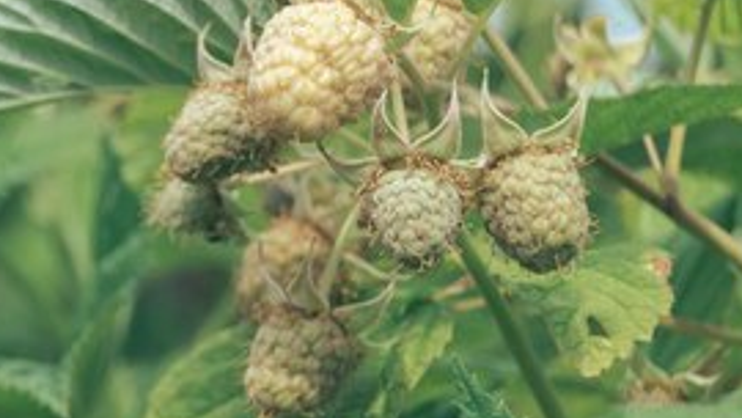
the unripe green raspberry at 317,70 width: 0.017 meters
